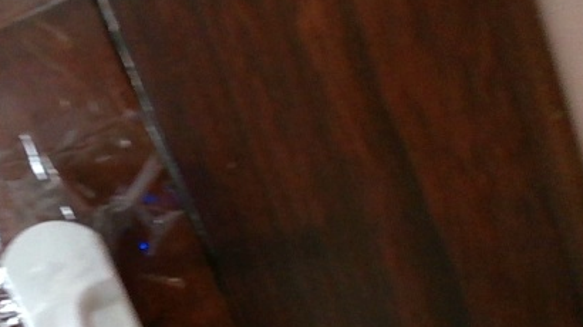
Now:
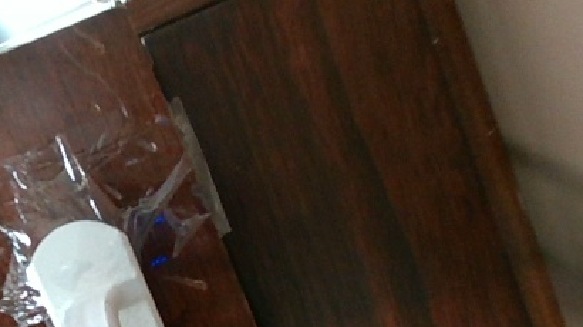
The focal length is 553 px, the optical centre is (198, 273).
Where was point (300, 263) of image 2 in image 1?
[312, 290]
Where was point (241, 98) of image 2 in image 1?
[233, 74]
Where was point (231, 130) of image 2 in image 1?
[220, 117]
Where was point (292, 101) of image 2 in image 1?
[301, 77]
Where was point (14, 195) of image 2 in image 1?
moved
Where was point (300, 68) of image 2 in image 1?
[313, 32]
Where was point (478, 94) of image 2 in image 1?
[546, 64]
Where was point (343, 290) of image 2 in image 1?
[366, 322]
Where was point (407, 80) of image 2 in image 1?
[454, 46]
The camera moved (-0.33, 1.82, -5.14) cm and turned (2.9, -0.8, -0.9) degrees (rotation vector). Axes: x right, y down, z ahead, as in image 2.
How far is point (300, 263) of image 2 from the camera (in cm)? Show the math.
Same point in image 1: (312, 290)
Lens distortion: small
Without the rotation = (312, 290) rotated by (-2.9, 0.8, 0.9) degrees = (320, 320)
Disparity in y = 320 - 263 = 57 px
Pixels from centre = 320 - 273 = 47 px
Depth = (focal length · move down - pixels from centre · move ahead) / disparity = (553 · 1.82 - 47 · (-5.14)) / 57 = (1006.46 - (-241.58)) / 57 = 1248.04 / 57 = 21.9 cm
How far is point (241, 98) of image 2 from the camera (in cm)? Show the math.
Same point in image 1: (233, 74)
Lens distortion: small
Without the rotation = (233, 74) rotated by (-2.9, 0.8, 0.9) degrees = (243, 106)
Disparity in y = 106 - 98 = 8 px, too small to triangulate
Depth ≈ 20.7 cm
